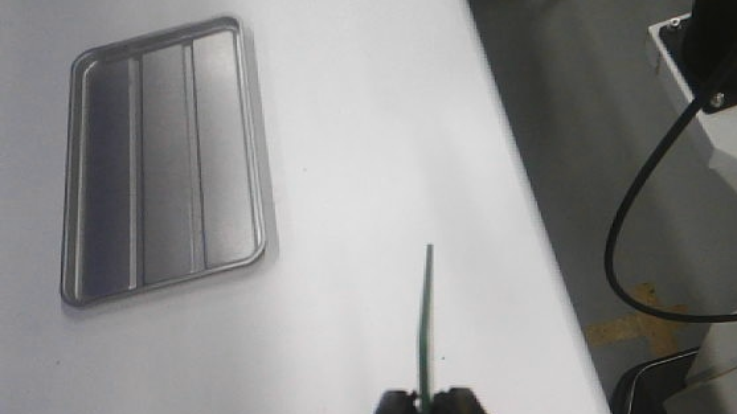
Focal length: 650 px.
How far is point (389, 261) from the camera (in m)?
0.43
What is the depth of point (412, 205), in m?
0.44
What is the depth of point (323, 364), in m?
0.41
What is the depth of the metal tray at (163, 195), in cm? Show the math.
Physical span ≈ 14.8 cm
Edges: (68, 161), (258, 161)
Apparent span = 258 - 68 = 190 px
Distance from the camera = focal length · physical span / apparent span = 650 · 14.8 / 190 = 50.6 cm
